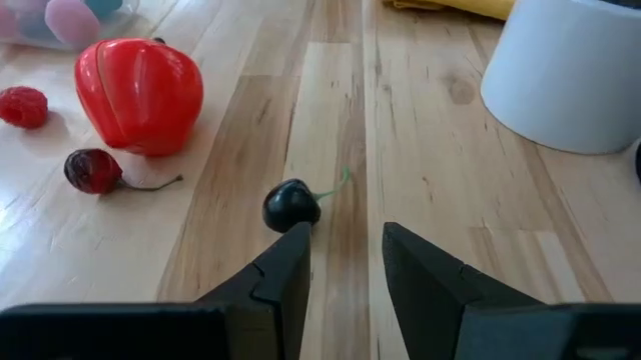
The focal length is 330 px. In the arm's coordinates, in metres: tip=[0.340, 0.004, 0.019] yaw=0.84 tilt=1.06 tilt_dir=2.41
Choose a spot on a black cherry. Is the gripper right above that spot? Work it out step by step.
Black cherry: at (291, 204)
Where the gripper would land: (347, 282)
Offset right in the image ≈ -0.023 m
Offset up in the image ≈ 0.027 m
Image right, in the arm's axes = (cos(yaw), sin(yaw)) = (cos(0.84), sin(0.84)) = (0.667, 0.745)
Image up, in the arm's axes = (-sin(yaw), cos(yaw)) = (-0.745, 0.667)
Move = offset right × image right + offset up × image up = -0.023 × (0.667, 0.745) + 0.027 × (-0.745, 0.667) = (-0.035, 0.001) m
Goal = tip + move = (0.340, 0.004) + (-0.035, 0.001) = (0.305, 0.005) m
Length of the move = √((-0.035)² + 0.001²) = 0.035 m
Lined up (within 0.02 m)? 0.035 ≥ 0.02, so no
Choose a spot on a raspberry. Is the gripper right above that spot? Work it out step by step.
Raspberry: at (22, 105)
Where the gripper would land: (347, 282)
Offset right in the image ≈ -0.184 m
Offset up in the image ≈ 0.099 m
Image right, in the arm's axes = (cos(yaw), sin(yaw)) = (cos(0.84), sin(0.84)) = (0.667, 0.745)
Image up, in the arm's axes = (-sin(yaw), cos(yaw)) = (-0.745, 0.667)
Move = offset right × image right + offset up × image up = -0.184 × (0.667, 0.745) + 0.099 × (-0.745, 0.667) = (-0.196, -0.071) m
Goal = tip + move = (0.340, 0.004) + (-0.196, -0.071) = (0.144, -0.067) m
Length of the move = √((-0.196)² + (-0.071)²) = 0.208 m
Lined up (within 0.02 m)? 0.208 ≥ 0.02, so no
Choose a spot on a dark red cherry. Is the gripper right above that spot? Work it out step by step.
Dark red cherry: at (92, 170)
Where the gripper would land: (347, 282)
Offset right in the image ≈ -0.120 m
Offset up in the image ≈ 0.048 m
Image right, in the arm's axes = (cos(yaw), sin(yaw)) = (cos(0.84), sin(0.84)) = (0.667, 0.745)
Image up, in the arm's axes = (-sin(yaw), cos(yaw)) = (-0.745, 0.667)
Move = offset right × image right + offset up × image up = -0.120 × (0.667, 0.745) + 0.048 × (-0.745, 0.667) = (-0.116, -0.057) m
Goal = tip + move = (0.340, 0.004) + (-0.116, -0.057) = (0.224, -0.053) m
Length of the move = √((-0.116)² + (-0.057)²) = 0.129 m
Lined up (within 0.02 m)? 0.129 ≥ 0.02, so no
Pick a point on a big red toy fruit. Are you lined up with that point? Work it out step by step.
Big red toy fruit: at (140, 94)
Where the gripper would land: (347, 282)
Offset right in the image ≈ -0.095 m
Offset up in the image ≈ 0.073 m
Image right, in the arm's axes = (cos(yaw), sin(yaw)) = (cos(0.84), sin(0.84)) = (0.667, 0.745)
Image up, in the arm's axes = (-sin(yaw), cos(yaw)) = (-0.745, 0.667)
Move = offset right × image right + offset up × image up = -0.095 × (0.667, 0.745) + 0.073 × (-0.745, 0.667) = (-0.118, -0.022) m
Goal = tip + move = (0.340, 0.004) + (-0.118, -0.022) = (0.222, -0.018) m
Length of the move = √((-0.118)² + (-0.022)²) = 0.120 m
Lined up (within 0.02 m)? 0.120 ≥ 0.02, so no
